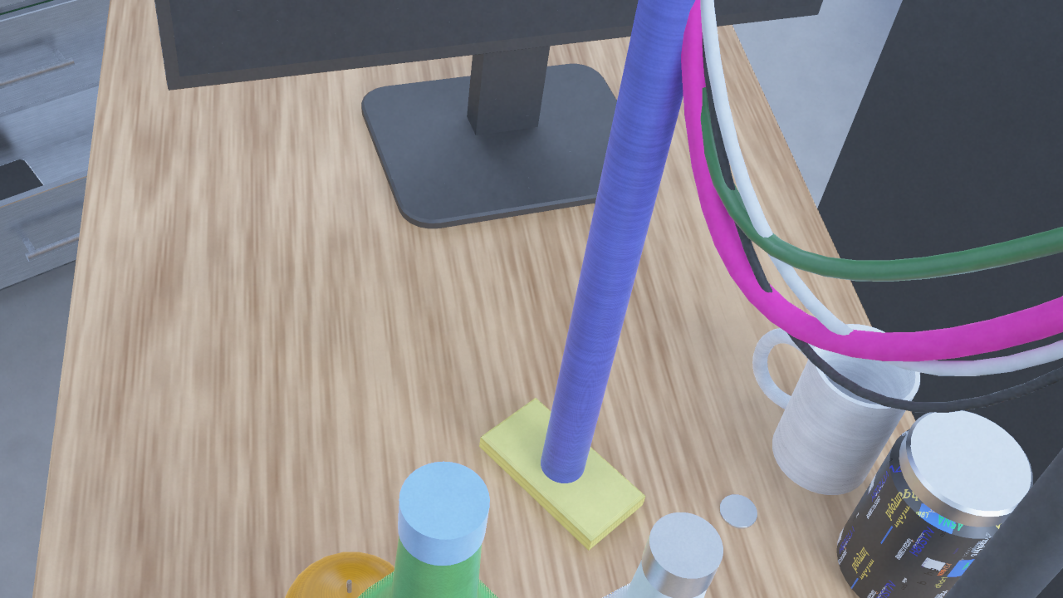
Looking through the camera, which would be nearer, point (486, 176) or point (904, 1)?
point (486, 176)

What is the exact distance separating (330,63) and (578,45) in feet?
1.006

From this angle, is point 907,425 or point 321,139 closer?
point 907,425

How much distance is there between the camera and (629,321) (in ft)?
2.788

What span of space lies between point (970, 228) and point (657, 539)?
1.045m

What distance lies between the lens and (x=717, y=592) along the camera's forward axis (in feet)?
2.326

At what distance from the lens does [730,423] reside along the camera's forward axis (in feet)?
2.617

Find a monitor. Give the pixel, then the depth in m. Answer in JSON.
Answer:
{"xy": [442, 122], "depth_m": 0.961}

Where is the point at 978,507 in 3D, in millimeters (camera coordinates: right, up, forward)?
(241, -112, 622)

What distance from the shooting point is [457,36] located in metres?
0.861

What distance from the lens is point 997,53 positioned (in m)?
1.306

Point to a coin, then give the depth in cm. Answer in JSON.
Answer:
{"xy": [738, 511], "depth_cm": 74.8}

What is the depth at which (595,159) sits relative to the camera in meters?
0.953

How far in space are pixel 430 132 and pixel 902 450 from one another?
474mm

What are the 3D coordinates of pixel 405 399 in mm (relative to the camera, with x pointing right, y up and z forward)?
(-85, -68, 780)

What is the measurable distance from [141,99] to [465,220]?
0.297m

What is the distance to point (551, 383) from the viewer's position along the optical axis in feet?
2.635

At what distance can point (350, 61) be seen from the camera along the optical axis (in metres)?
0.845
